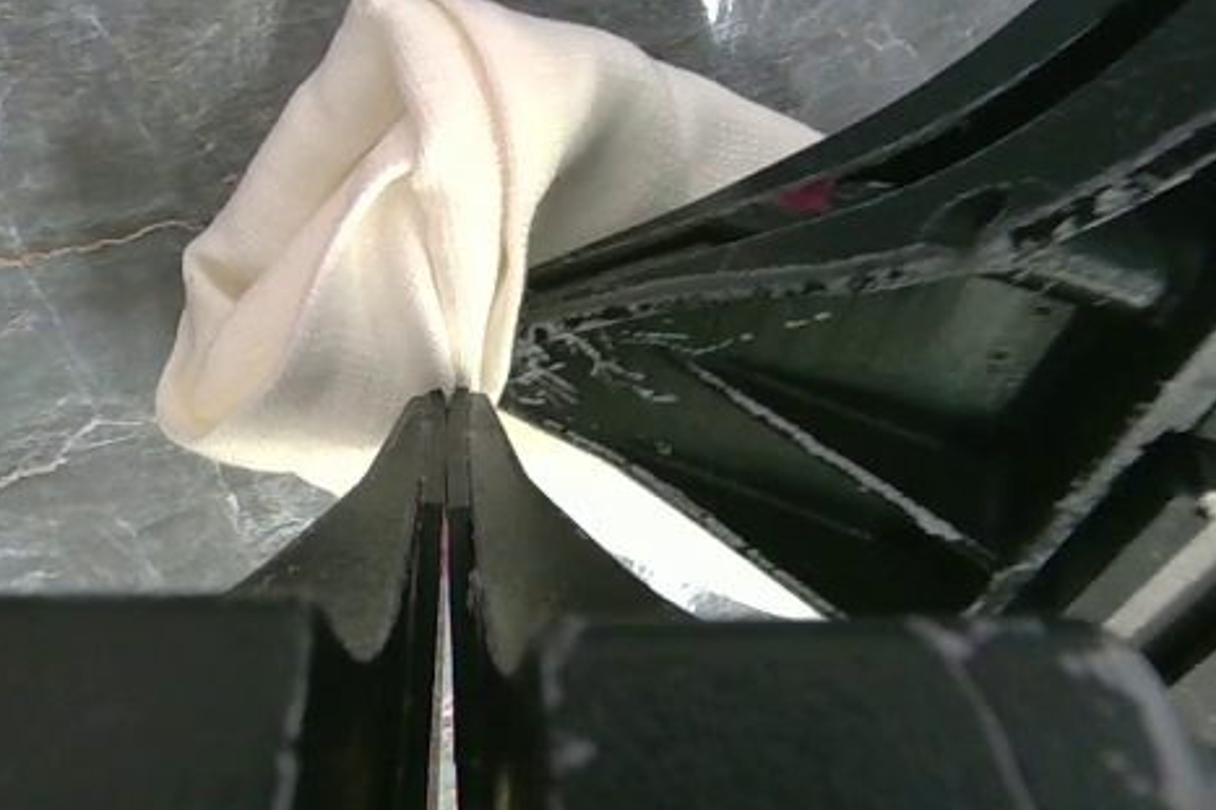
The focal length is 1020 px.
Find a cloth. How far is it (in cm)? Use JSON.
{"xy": [464, 139], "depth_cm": 13.7}
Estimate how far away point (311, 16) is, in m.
0.156
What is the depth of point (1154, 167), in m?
0.089
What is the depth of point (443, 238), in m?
0.137
